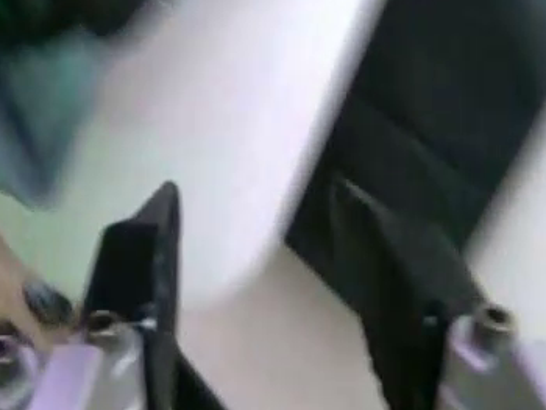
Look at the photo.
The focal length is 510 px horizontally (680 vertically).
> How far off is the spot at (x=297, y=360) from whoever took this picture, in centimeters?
approx. 48.4 centimeters
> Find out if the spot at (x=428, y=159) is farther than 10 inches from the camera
yes
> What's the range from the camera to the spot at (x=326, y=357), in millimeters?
approx. 471 millimeters
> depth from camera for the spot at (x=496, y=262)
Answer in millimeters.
approx. 413 millimeters
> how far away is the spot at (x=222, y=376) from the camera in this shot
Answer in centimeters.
approx. 52.2 centimeters
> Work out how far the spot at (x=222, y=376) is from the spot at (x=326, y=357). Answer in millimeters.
approx. 117 millimeters
